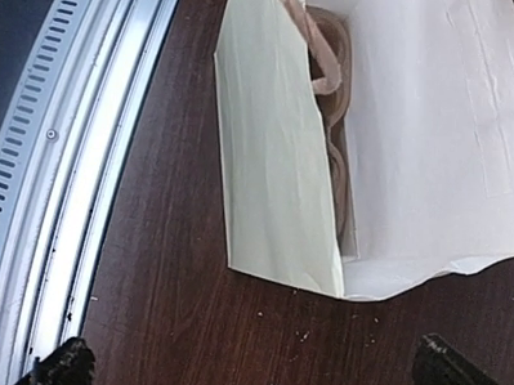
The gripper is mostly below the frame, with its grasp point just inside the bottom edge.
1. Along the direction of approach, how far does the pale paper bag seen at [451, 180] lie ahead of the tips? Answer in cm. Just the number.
13.7
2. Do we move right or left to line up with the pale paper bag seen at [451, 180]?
right
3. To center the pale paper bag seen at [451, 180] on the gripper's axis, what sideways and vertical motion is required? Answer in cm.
11.4 to the right and 3.0 down
